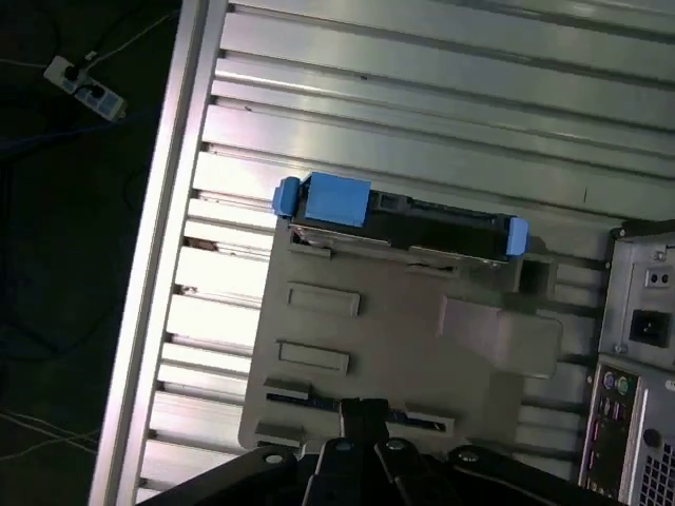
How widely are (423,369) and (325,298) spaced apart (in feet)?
0.311

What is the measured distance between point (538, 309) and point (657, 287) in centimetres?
8.1

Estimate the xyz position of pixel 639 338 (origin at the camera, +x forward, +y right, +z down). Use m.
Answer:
(0.303, 0.223, 0.060)

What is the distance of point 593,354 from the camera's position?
0.337 meters

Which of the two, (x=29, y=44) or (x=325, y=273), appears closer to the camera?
(x=325, y=273)

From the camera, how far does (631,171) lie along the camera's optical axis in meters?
0.343

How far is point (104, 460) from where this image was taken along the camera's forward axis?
0.331 m

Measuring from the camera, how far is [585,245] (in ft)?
1.107

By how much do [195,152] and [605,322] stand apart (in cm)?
35.4

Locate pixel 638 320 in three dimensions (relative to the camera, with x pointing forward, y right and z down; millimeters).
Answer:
(308, 226, 47)

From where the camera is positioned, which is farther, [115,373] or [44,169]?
[44,169]

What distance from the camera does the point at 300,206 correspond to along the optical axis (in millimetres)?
184

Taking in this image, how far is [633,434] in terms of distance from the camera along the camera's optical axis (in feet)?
0.933

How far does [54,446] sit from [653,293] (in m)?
1.401

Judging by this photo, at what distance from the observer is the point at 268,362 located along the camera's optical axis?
1.067 ft

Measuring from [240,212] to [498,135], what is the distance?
0.219 metres

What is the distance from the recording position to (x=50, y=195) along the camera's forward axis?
1.147 meters

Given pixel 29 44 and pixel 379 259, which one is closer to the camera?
pixel 379 259

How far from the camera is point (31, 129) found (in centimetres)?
115.3

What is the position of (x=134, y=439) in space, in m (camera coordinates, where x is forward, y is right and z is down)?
(0.333, -0.161, 0.146)

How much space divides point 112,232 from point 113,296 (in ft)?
0.583
